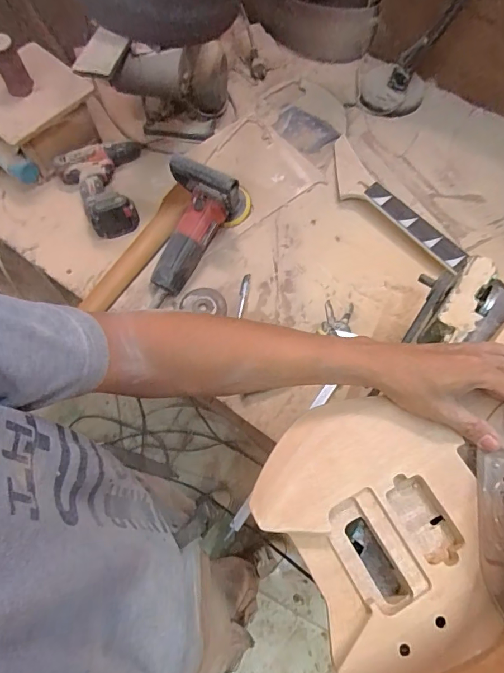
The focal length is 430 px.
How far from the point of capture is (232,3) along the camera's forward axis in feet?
2.121

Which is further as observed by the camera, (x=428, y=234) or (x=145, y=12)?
(x=428, y=234)

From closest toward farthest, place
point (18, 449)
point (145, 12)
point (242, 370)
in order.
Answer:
1. point (18, 449)
2. point (242, 370)
3. point (145, 12)

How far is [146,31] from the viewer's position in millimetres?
691

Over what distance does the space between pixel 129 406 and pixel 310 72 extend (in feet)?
3.603

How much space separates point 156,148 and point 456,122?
2.187ft

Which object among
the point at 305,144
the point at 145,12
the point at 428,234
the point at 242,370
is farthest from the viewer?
the point at 305,144

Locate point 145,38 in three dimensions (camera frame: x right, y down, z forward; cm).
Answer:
(-16.8, -46.7, 70.3)

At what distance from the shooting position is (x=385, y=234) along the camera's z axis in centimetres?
83.4

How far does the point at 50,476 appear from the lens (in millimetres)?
307

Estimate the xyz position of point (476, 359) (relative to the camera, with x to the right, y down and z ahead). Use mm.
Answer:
(202, 22, 381)

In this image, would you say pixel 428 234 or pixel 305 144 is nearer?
pixel 428 234

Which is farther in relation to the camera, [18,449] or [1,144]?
[1,144]

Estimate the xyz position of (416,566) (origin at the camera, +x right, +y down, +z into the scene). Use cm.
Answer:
(14.7, 20.6, 36.7)

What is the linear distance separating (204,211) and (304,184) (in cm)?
25.1

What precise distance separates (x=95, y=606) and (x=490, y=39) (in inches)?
44.37

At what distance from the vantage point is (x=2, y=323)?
0.284m

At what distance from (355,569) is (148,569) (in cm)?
18.9

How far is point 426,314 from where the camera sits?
542 millimetres

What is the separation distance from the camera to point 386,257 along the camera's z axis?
82.1cm

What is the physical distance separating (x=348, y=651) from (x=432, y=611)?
0.079 metres

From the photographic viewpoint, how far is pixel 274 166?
92.4cm

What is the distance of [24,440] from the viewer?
284mm
